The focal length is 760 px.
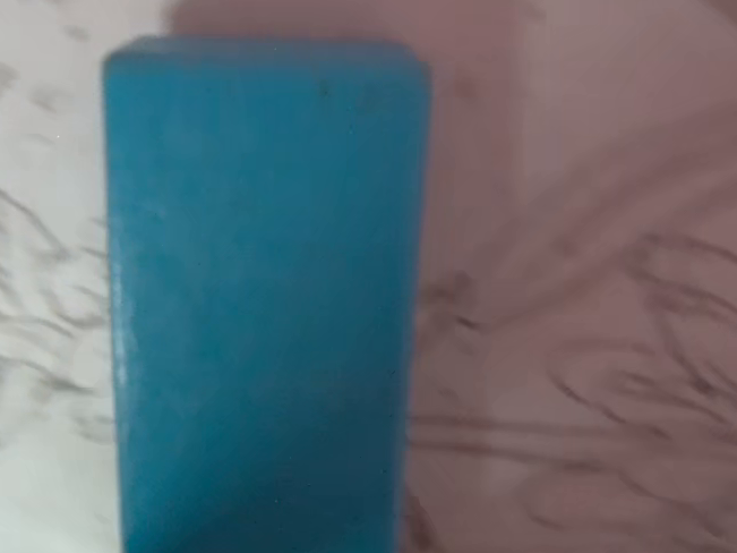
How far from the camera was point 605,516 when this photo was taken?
0.098 metres

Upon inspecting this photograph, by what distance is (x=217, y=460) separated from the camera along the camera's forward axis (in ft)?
0.263

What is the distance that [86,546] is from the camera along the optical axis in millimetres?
106

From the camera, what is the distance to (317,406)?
0.078 metres

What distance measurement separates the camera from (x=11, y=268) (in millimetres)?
92

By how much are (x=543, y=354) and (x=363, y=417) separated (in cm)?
2.4

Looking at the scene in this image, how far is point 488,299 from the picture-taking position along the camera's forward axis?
8.9 cm

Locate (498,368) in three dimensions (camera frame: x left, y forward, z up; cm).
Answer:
(-1.4, 9.2, -0.9)

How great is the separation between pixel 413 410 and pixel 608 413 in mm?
22

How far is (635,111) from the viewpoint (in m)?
0.081

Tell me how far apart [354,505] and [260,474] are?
1.0cm

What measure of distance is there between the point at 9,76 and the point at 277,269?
0.041 metres

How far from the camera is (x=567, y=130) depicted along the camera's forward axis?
0.082m

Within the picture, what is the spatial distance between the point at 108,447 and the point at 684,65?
0.080 metres

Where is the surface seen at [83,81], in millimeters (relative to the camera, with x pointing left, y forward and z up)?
(33, 83, 21)

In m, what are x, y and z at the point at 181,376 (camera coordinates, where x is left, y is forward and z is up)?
(0.019, 0.077, -0.009)

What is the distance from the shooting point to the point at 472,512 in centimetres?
9.9

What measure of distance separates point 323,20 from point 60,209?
38 mm
